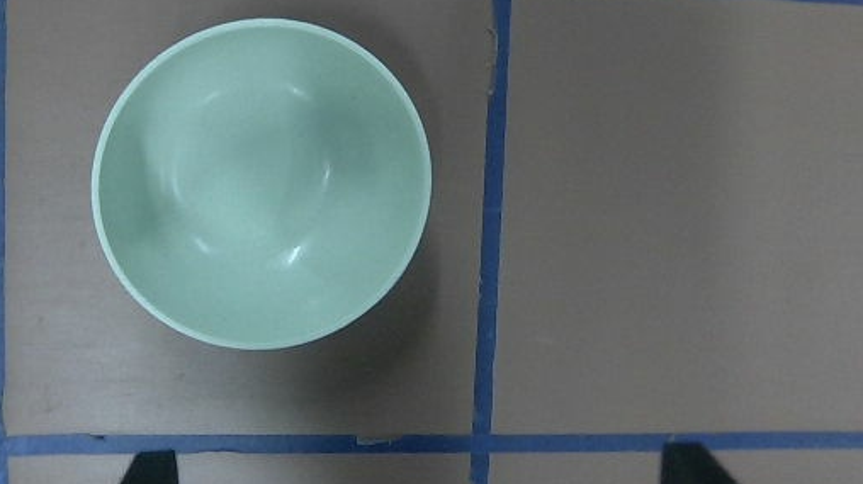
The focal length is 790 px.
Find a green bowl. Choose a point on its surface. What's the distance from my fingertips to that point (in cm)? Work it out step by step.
Where the fingertips would meet: at (413, 463), depth ≈ 16.0 cm
Green bowl: at (264, 165), depth ≈ 39.4 cm
Forward = object depth − fingertip depth = 39.4 − 16.0 = 23.4 cm
Right of the fingertips ≈ -5.8 cm
Down from the fingertips ≈ -6.4 cm
Straight-line distance = √(forward² + right² + down²) = √(23.4² + (-5.8)² + (-6.4)²) = 24.9 cm
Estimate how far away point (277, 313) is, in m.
0.362
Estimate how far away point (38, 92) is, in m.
0.391
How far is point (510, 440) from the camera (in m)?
0.418
